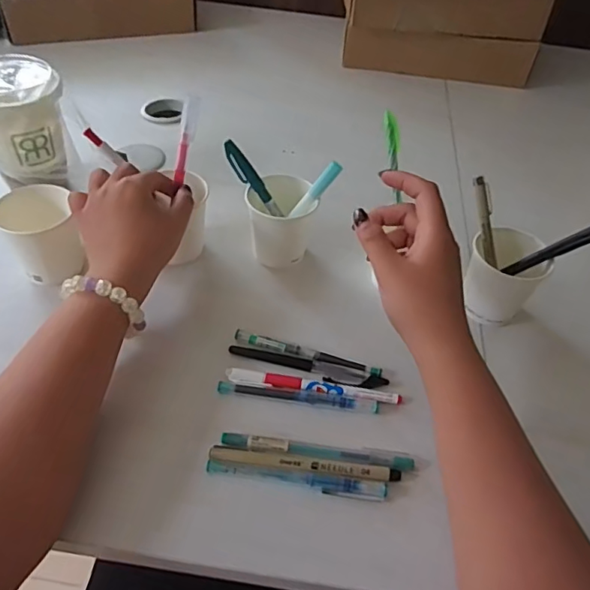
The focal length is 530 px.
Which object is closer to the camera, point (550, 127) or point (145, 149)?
point (145, 149)

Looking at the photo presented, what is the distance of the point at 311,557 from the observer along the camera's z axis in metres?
0.367

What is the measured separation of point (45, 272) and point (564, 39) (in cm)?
100.9

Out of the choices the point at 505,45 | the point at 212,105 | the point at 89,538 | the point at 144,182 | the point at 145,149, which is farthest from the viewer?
the point at 505,45

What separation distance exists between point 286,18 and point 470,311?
0.690m

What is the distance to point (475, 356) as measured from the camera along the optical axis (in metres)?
0.356

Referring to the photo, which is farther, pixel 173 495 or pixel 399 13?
pixel 399 13

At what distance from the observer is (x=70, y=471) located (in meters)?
0.351

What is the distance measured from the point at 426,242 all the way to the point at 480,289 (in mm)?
157

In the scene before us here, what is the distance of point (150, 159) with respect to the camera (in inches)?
25.93

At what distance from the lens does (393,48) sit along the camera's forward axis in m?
0.830

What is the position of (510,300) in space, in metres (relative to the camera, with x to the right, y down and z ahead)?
(0.199, 0.005, 0.489)

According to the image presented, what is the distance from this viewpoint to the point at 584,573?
0.289 m

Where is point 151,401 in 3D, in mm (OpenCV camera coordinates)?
(-113, 84, 419)

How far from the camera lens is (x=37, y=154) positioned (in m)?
0.537

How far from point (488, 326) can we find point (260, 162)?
344 mm

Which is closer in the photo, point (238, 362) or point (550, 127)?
point (238, 362)

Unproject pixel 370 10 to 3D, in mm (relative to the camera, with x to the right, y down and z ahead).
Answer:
(111, -421, 785)

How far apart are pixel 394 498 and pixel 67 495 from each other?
22.2 centimetres

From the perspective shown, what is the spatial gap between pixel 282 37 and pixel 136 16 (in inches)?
9.48

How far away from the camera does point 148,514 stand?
1.192 feet

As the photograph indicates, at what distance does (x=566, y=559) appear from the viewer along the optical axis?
29.2 centimetres

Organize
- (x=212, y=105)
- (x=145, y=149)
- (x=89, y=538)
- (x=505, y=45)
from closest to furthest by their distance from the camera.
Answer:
(x=89, y=538), (x=145, y=149), (x=212, y=105), (x=505, y=45)
